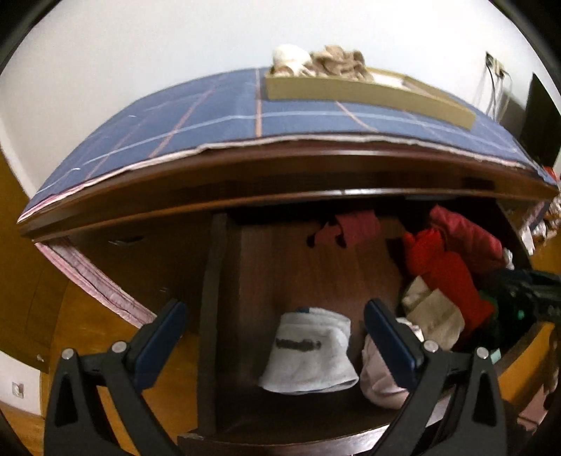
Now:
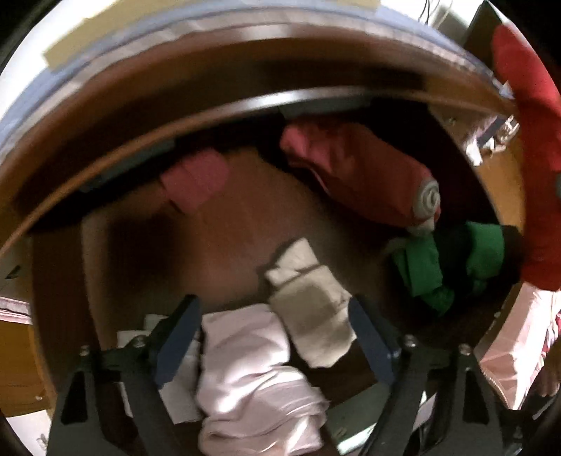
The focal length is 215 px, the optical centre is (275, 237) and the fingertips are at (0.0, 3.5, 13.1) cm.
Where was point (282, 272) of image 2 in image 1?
[411, 296]
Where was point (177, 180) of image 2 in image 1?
[347, 222]
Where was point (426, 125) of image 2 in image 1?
[494, 214]
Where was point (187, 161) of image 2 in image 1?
[358, 212]
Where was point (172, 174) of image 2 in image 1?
[345, 217]
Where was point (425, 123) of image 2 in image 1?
[494, 213]
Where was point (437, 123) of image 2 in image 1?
[501, 212]
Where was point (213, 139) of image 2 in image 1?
[375, 203]
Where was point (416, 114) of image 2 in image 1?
[487, 206]
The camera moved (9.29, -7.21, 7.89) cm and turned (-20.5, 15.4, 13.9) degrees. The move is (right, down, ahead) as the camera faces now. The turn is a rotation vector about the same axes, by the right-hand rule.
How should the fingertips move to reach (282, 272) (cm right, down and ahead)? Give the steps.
Match in image 1: (411, 296)
Lens distortion: large, but it has little effect on this depth
Corrected for the turn = (411, 296) rotated by (20.5, -15.4, -13.9) degrees = (340, 192)
Disparity in y = 192 - 272 = -80 px
Pixels from centre = 192 - 237 = -45 px
Depth = (focal length × move down - pixels from centre × move ahead) / disparity = (215 × (-7.21) - (-45) × 7.89) / (-80) = (-1550.15 - (-355.05)) / (-80) = -1195.1 / (-80) = 14.9 cm
Right of the camera = (x - centre x) × depth / focal length = (282 - 275) × 14.9 / 215 = 0.5 cm
Down from the camera = (y - centre y) × depth / focal length = (272 - 237) × 14.9 / 215 = 2.4 cm
From the fingertips = (right, down, depth) - fingertips = (0.5, 2.4, 14.9) - (0.0, 3.5, 13.1) = (0.5, -1.1, 1.8) cm
Is that point where the fingertips would close? no
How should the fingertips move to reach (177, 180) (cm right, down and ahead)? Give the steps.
Match in image 1: (347, 222)
Lens distortion: too large to triangulate
Estimated depth ≈ 17.9 cm
Right of the camera ≈ -9.1 cm
Down from the camera ≈ -5.2 cm
From the fingertips = (right, down, depth) - fingertips = (-9.1, -5.2, 17.9) - (0.0, 3.5, 13.1) = (-9.1, -8.7, 4.8) cm
Is that point where the fingertips would close? no
